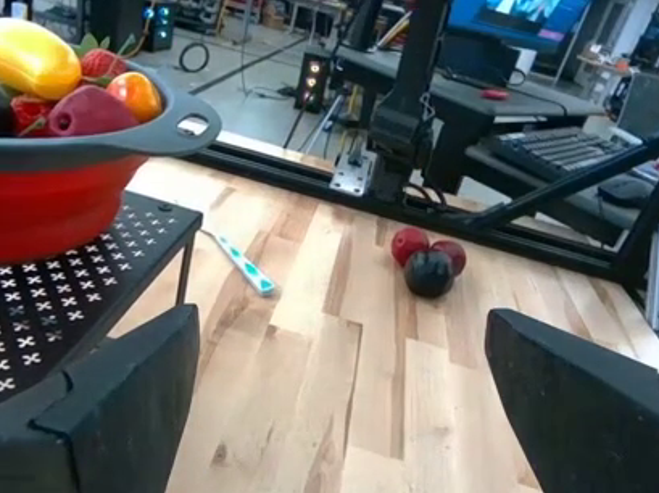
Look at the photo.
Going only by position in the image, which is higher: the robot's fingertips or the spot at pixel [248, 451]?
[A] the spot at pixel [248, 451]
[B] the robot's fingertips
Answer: [B]
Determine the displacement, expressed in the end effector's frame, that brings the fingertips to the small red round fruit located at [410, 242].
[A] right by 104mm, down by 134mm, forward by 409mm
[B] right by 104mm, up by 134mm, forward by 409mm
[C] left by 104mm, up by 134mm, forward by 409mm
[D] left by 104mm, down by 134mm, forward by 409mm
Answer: [A]
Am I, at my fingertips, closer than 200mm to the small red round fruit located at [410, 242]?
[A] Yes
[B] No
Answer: [B]
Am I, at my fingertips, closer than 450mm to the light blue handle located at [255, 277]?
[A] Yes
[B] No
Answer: [A]
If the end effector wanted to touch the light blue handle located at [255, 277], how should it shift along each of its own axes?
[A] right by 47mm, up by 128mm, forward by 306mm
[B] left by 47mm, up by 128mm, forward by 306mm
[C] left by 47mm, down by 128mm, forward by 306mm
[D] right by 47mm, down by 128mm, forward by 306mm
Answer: [C]
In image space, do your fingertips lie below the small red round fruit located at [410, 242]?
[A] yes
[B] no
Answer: [A]
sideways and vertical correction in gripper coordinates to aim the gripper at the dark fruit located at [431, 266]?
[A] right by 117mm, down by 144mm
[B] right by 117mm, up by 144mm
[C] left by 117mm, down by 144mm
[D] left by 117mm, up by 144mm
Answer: [A]
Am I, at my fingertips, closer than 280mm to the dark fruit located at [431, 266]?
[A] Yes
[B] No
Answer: [B]
